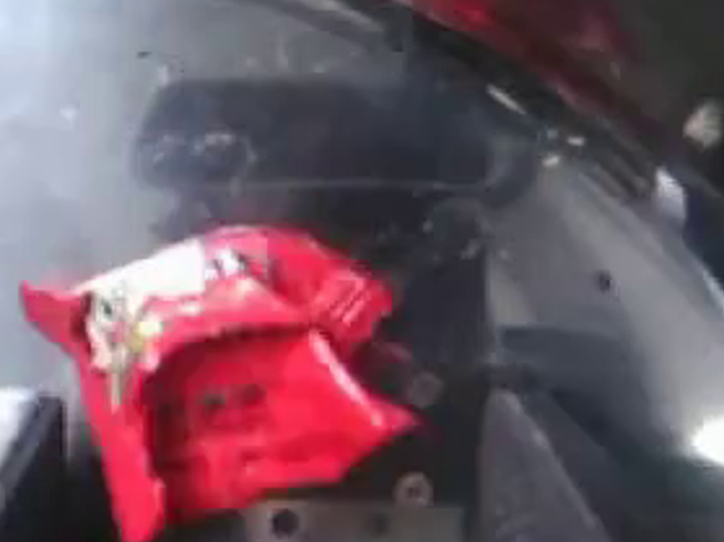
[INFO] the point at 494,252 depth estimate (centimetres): 13
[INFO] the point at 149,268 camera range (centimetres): 12
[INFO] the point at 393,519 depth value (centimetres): 13
